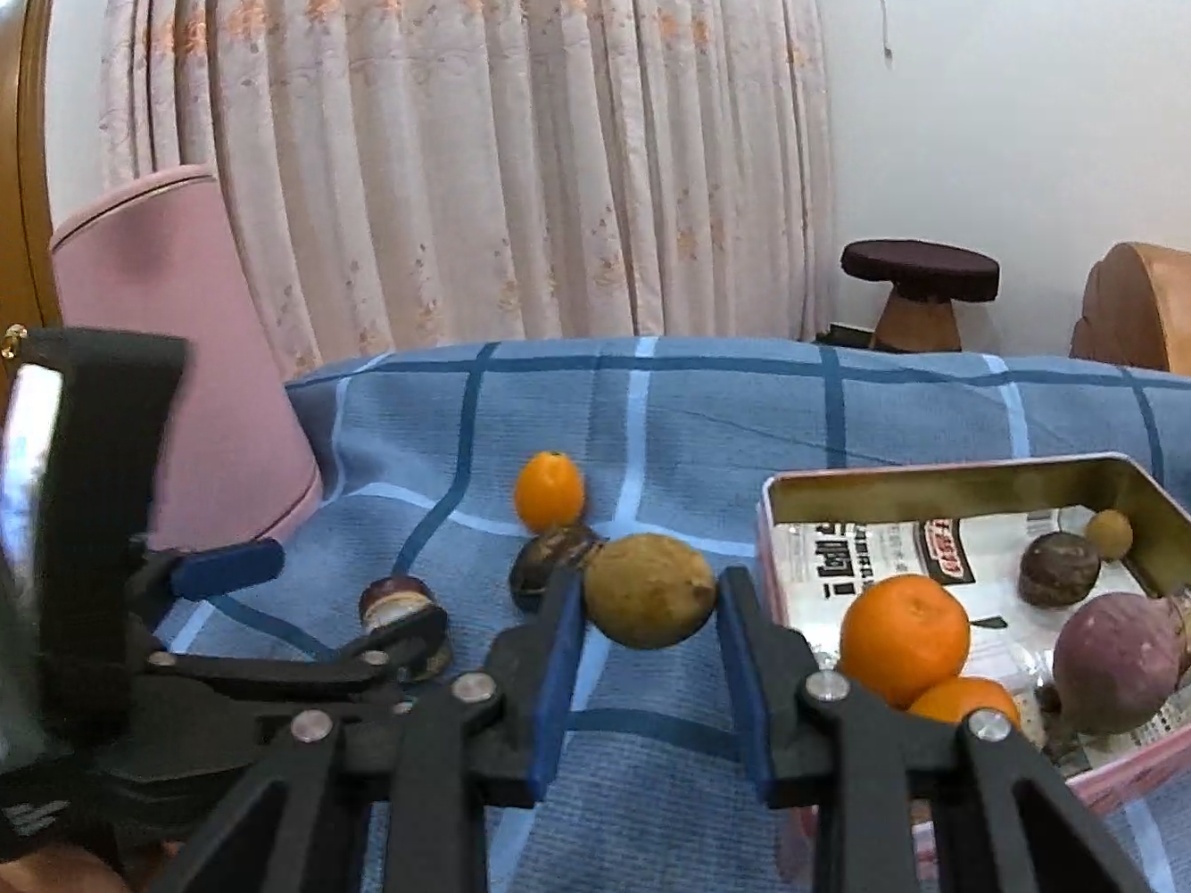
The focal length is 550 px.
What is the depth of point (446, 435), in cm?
31.8
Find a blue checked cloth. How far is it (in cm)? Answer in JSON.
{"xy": [640, 881], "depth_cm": 11.5}
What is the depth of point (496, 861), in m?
0.120
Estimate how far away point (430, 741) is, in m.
0.062
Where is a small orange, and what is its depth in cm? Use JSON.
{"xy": [550, 495], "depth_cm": 25.9}
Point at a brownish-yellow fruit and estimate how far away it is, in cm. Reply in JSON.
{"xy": [649, 591], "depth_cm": 11.0}
